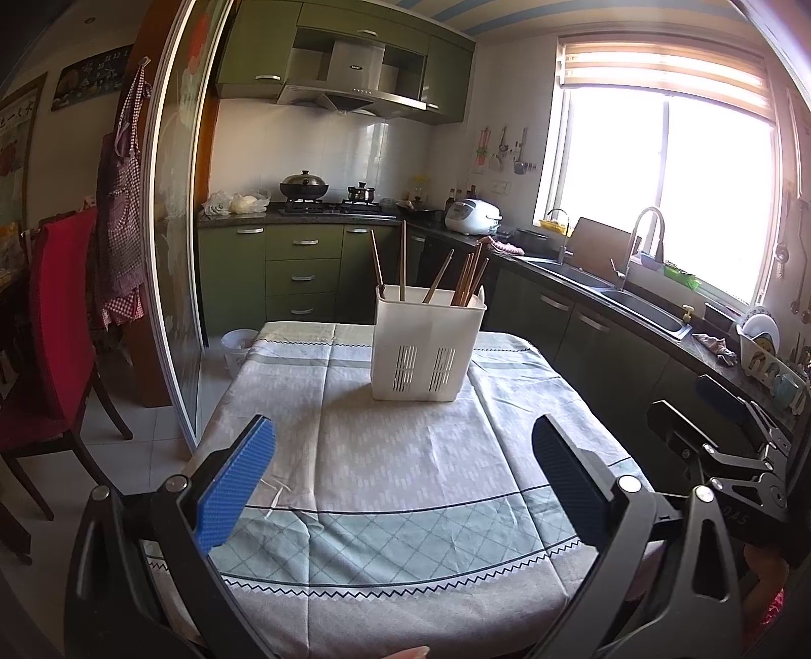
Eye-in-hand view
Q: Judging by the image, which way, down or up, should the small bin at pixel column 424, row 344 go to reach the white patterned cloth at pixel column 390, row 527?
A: Down
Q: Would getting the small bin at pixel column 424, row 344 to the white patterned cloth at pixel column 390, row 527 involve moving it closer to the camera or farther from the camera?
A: Closer
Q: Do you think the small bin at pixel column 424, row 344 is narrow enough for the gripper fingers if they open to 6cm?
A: Nope
